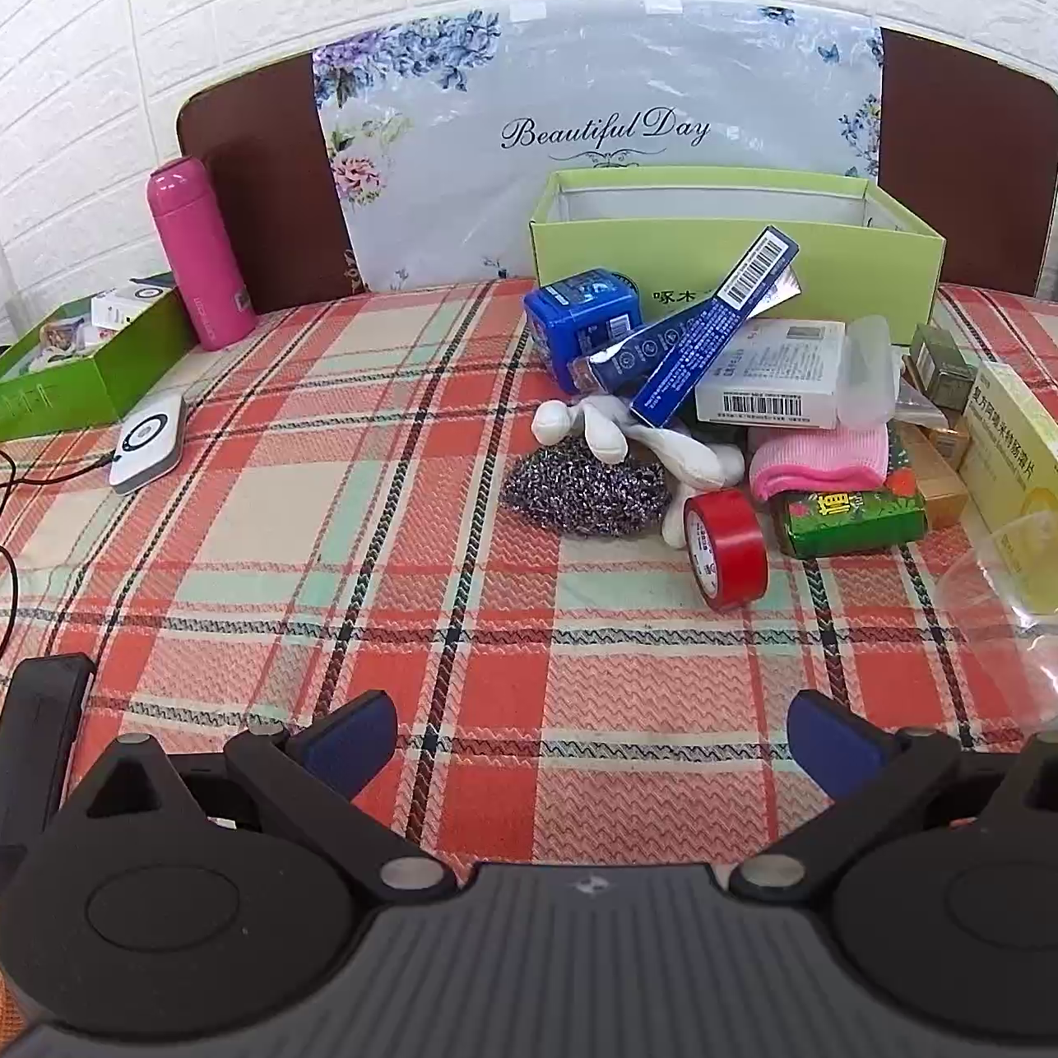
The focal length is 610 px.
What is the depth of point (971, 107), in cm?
36.2
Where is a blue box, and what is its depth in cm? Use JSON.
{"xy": [573, 317], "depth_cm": 32.9}
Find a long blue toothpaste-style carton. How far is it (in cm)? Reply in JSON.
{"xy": [774, 251], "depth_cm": 24.5}
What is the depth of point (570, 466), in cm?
26.5
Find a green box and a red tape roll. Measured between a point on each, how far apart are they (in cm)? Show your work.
Green box: at (674, 229), depth ≈ 34.3 cm
Red tape roll: at (724, 536), depth ≈ 22.2 cm
Difference across the image ≈ 19.4 cm
Depth difference = 34.3 − 22.2 = 12.1 cm
Total distance = √(difference across the image² + depth difference²) = √(19.4² + 12.1²) = 22.9 cm
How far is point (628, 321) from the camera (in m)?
0.342
